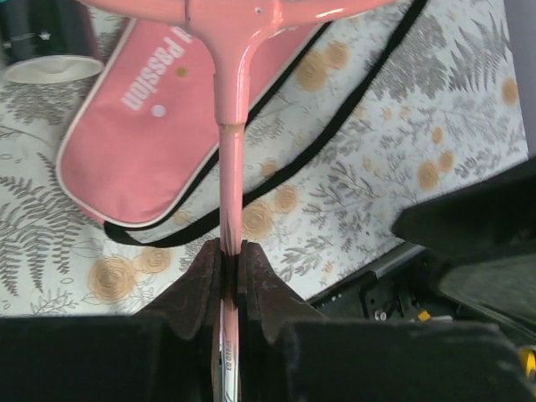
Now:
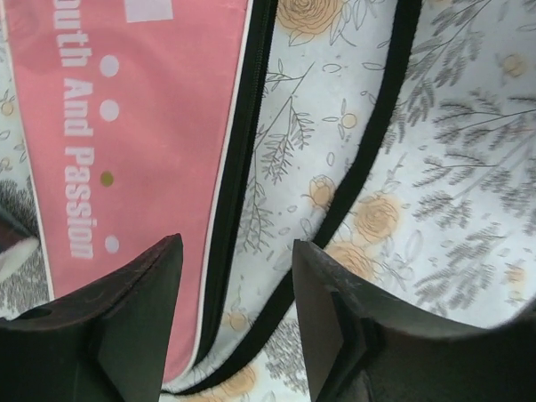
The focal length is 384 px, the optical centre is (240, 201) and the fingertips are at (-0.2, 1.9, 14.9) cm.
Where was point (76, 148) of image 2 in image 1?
[173, 41]
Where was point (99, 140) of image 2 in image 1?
[191, 48]
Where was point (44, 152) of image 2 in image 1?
[149, 29]
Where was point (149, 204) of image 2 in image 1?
[198, 104]
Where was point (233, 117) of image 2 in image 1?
[264, 93]
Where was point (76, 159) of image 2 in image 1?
[169, 48]
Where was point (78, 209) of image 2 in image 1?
[149, 75]
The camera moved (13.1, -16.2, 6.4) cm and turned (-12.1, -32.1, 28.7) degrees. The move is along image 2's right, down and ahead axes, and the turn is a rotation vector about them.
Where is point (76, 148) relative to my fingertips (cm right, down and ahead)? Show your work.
In image 1: (173, 41)
Lens distortion: small
With the camera's turn undone = (173, 41) rotated by (12.1, 32.1, -28.7) degrees = (289, -60)
Shift in x = 289 - 76 = 213 px
Pixels from centre = 289 - 240 = 49 px
Depth = (focal length * move right - pixels from centre * move ahead) / shift = (384 * 13.1 - 49 * 6.4) / 213 = (5030.4 - 313.6) / 213 = 4716.8 / 213 = 22.1 cm
Right of the camera = (x - centre x) * depth / focal length = (76 - 240) * 22.1 / 384 = -9.4 cm
Down from the camera = (y - centre y) * depth / focal length = (148 - 201) * 22.1 / 384 = -3.1 cm
From the fingertips = (right, down, depth) - fingertips = (-9.4, -3.1, 22.1) - (-0.2, 1.9, 14.9) = (-9.2, -5.0, 7.2) cm
Is that point where the fingertips would close? no
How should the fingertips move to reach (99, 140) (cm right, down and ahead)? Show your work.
In image 1: (191, 48)
Lens distortion: small
With the camera's turn undone = (191, 48) rotated by (12.1, 32.1, -28.7) degrees = (310, -68)
Shift in x = 310 - 99 = 211 px
Pixels from centre = 310 - 240 = 70 px
Depth = (focal length * move right - pixels from centre * move ahead) / shift = (384 * 13.1 - 70 * 6.4) / 211 = (5030.4 - 448) / 211 = 4582.4 / 211 = 21.7 cm
Right of the camera = (x - centre x) * depth / focal length = (99 - 240) * 21.7 / 384 = -8.0 cm
Down from the camera = (y - centre y) * depth / focal length = (140 - 201) * 21.7 / 384 = -3.4 cm
From the fingertips = (right, down, depth) - fingertips = (-8.0, -3.4, 21.7) - (-0.2, 1.9, 14.9) = (-7.8, -5.3, 6.8) cm
Is that point where the fingertips would close? no
